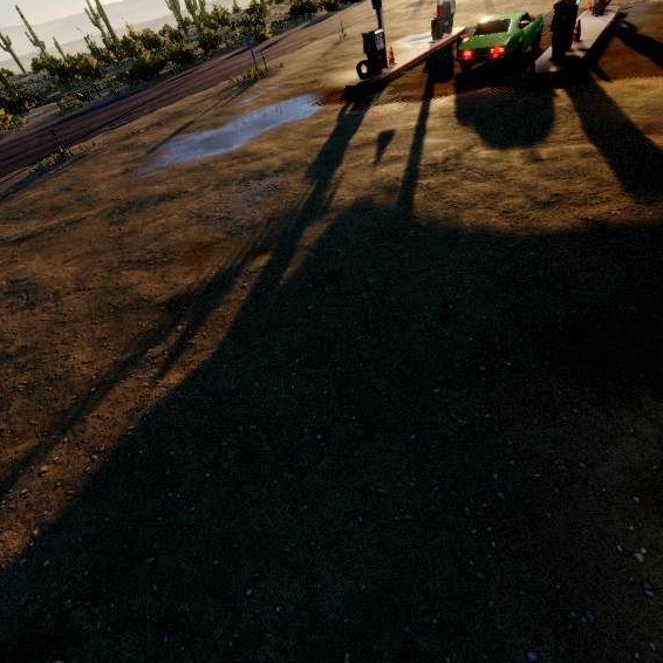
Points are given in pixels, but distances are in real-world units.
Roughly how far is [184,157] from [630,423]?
47.3 feet

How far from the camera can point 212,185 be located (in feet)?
35.3

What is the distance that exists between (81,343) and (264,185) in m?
5.80

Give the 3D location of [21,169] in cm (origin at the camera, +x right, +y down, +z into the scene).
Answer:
(-1304, -688, 1612)

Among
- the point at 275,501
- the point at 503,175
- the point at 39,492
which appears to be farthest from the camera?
the point at 503,175

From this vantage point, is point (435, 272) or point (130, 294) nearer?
point (435, 272)

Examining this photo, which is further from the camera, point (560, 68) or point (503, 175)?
point (560, 68)

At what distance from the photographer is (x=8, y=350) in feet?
22.9

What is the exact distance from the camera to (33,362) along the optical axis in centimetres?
661

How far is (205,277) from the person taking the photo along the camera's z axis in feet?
24.2

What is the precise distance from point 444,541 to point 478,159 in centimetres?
815

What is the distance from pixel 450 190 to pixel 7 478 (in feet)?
28.6

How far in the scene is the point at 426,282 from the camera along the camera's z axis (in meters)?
5.84

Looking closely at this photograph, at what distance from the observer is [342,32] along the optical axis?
2559cm

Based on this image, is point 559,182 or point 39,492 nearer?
point 39,492

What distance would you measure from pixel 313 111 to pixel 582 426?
1454 centimetres

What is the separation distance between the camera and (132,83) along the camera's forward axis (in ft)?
92.9

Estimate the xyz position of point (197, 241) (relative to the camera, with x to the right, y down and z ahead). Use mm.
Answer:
(-3014, -2041, 8531)

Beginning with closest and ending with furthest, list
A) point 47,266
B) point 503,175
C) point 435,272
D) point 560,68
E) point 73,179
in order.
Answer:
point 435,272
point 503,175
point 47,266
point 560,68
point 73,179

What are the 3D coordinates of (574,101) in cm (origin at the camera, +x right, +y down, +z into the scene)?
(656, -622, 971)

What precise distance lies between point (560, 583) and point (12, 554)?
5441 millimetres

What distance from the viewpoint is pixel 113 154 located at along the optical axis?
50.1ft

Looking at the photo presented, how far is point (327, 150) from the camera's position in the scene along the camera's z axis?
10818mm
